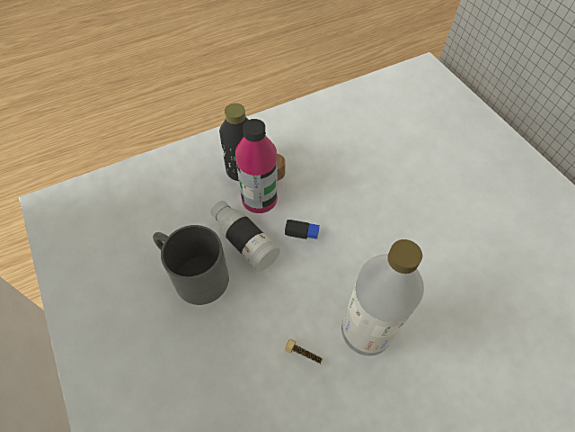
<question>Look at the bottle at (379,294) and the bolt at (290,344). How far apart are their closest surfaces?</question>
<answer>about 39 millimeters</answer>
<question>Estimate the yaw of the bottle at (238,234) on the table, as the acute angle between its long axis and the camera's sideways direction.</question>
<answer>about 48 deg</answer>
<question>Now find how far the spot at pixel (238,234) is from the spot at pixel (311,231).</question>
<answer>about 112 millimeters</answer>
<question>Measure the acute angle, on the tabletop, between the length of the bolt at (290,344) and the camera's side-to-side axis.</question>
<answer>about 26 deg</answer>
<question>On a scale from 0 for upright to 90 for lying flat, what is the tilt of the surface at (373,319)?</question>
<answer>about 0 deg</answer>
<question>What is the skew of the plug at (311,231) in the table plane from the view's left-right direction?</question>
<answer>about 11 deg</answer>
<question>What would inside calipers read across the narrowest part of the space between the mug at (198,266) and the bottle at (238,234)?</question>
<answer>about 24 millimeters</answer>
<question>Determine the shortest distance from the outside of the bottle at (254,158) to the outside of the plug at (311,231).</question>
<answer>about 39 millimeters</answer>
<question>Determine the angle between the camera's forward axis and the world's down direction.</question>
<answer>about 33 deg</answer>
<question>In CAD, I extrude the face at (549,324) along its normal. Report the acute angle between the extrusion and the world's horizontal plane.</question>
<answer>about 90 deg</answer>
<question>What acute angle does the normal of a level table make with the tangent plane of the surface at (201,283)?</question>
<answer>about 0 deg</answer>
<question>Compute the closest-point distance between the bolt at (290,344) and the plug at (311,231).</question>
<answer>about 157 millimeters</answer>
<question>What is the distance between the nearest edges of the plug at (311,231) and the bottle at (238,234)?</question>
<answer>about 31 millimeters</answer>
